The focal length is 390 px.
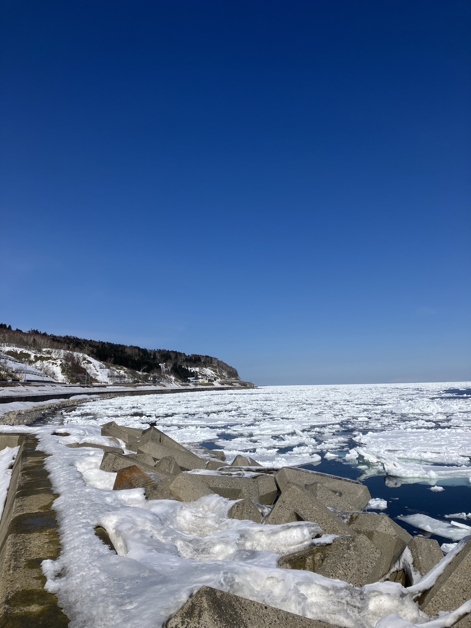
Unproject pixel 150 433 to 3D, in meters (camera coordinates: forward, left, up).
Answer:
(9.16, 2.01, -2.81)

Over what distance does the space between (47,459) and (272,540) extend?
4339 mm

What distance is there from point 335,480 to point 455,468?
476 cm

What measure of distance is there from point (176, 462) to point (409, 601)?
4122 mm

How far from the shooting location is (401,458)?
10.6m

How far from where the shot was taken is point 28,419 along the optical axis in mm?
20484

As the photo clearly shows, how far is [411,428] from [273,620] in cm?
1637

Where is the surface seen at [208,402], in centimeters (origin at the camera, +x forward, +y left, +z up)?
(3841, 272, -876)

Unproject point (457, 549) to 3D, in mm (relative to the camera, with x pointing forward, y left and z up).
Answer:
(2842, -1624, -1729)

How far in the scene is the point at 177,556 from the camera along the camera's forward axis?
10.3 feet

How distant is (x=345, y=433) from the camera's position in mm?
15781

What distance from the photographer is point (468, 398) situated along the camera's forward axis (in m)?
39.5

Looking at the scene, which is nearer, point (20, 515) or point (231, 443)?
point (20, 515)

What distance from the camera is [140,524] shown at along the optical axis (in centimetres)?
362

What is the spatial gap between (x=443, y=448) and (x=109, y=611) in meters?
12.0

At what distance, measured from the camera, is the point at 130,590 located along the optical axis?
7.63ft

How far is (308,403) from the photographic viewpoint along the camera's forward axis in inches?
1409

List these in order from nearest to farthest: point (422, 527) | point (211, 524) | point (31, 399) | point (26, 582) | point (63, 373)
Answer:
1. point (26, 582)
2. point (211, 524)
3. point (422, 527)
4. point (31, 399)
5. point (63, 373)

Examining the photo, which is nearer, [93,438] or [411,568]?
[411,568]

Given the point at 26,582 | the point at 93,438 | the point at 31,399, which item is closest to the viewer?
the point at 26,582

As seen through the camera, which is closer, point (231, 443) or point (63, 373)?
point (231, 443)

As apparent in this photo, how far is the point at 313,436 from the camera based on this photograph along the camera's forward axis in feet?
49.8

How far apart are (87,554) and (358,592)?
1.95 metres
